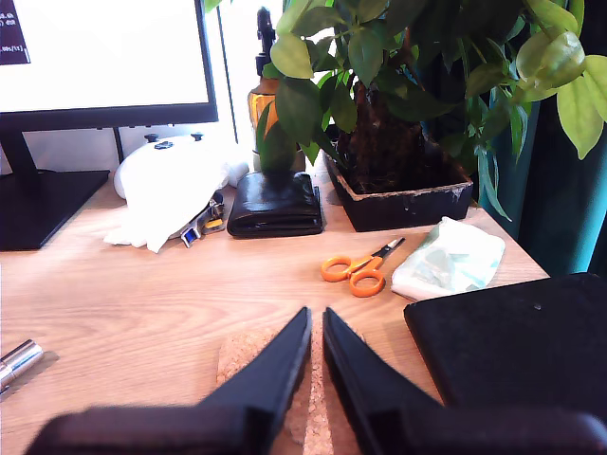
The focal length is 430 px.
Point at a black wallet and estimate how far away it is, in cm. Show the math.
Pixel: (275, 204)
Opposite edges: (233, 205), (319, 205)
Size in pixels = 319 - 233 = 86 px
True size: about 8.8 cm
Distance from the camera = focal length * true size / size in pixels = 430 * 8.8 / 86 = 44.0 cm
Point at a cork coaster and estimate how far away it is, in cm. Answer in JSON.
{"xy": [317, 428], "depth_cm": 24.3}
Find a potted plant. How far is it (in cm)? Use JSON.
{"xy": [386, 51], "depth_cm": 35.9}
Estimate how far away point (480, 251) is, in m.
0.359
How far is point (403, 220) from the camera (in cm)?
42.7
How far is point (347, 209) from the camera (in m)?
0.454
